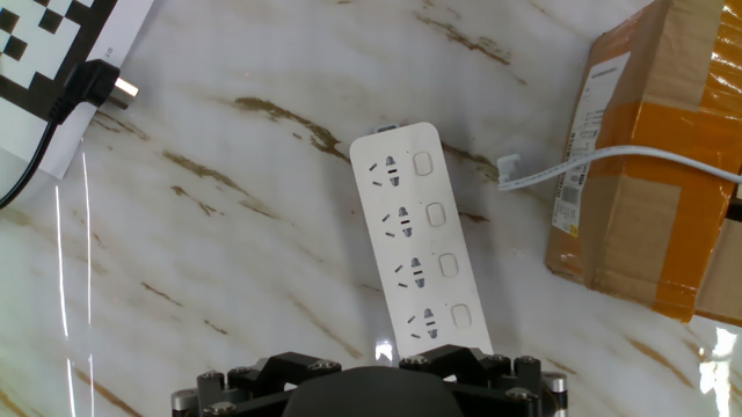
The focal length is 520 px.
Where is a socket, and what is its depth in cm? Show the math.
Pixel: (410, 212)
Opposite edges: (376, 257), (463, 235)
Span in the image = √((463 - 376)² + (257 - 235)²) = 90 px
True span ≈ 7.3 cm
Distance = focal length · true span / span in the image = 520 · 7.3 / 90 = 42.2 cm
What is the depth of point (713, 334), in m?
0.460
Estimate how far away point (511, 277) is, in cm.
45.7
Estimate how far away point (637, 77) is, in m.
0.325
